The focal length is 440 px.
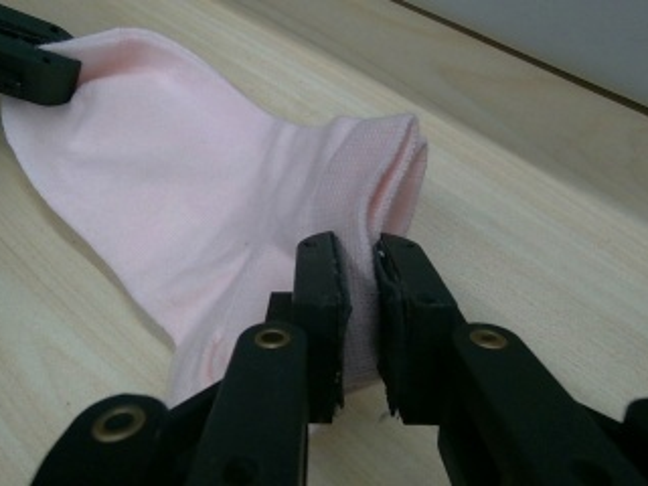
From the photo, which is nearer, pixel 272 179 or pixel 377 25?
pixel 272 179

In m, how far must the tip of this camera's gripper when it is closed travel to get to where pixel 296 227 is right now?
0.018

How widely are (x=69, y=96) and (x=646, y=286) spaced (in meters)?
0.221

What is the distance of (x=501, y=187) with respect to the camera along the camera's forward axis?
161 millimetres

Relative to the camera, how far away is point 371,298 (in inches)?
3.55

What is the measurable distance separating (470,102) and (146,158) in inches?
5.08

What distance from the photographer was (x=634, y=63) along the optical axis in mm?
153

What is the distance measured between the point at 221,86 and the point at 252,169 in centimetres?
4.2

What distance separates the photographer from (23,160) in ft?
0.544

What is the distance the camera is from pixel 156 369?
0.138 meters

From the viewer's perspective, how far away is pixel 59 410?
0.449 ft

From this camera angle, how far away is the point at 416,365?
75 millimetres

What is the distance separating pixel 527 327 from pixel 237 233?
97 mm

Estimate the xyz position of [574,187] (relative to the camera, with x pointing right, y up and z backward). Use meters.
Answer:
(0.091, 0.020, -0.160)

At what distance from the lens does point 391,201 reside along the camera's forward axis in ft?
0.328

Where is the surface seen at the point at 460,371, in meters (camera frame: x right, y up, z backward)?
(0.020, -0.019, -0.066)

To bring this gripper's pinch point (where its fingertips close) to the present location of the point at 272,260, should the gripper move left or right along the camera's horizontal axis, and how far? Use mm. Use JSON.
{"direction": "left", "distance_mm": 21}

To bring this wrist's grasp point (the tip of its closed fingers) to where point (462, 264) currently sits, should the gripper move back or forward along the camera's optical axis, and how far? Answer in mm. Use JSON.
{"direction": "forward", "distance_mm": 38}

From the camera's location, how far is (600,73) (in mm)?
165

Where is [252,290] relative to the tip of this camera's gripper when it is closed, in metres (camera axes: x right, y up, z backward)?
(-0.026, -0.006, -0.005)

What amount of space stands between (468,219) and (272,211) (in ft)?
0.230

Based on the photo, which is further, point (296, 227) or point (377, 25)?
point (377, 25)

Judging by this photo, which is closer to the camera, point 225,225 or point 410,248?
point 410,248

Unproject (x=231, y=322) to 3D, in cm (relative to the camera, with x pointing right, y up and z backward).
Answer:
(-2.4, -2.1, -11.4)

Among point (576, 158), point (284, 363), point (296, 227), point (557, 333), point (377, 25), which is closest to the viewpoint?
point (284, 363)

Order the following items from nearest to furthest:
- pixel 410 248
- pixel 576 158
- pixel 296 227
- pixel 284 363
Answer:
pixel 284 363 → pixel 410 248 → pixel 296 227 → pixel 576 158

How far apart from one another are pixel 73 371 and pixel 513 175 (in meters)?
0.167
